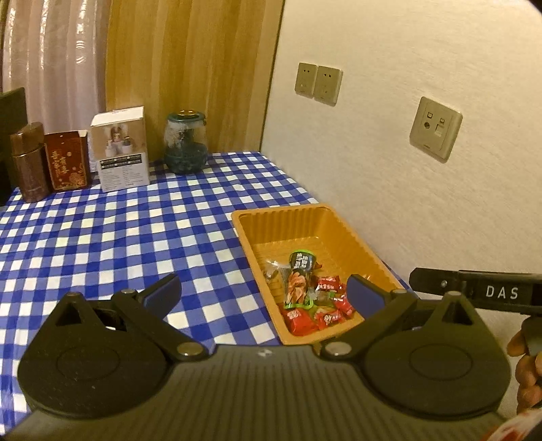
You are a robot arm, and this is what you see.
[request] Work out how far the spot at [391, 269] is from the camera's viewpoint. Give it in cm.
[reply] 46.6
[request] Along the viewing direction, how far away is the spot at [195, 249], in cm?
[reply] 45.2
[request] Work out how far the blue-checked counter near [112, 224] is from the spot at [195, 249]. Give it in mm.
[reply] 202
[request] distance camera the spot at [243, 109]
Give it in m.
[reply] 0.761
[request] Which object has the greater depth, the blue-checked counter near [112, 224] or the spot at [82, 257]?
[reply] blue-checked counter near [112, 224]
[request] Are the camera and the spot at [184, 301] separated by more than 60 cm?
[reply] no
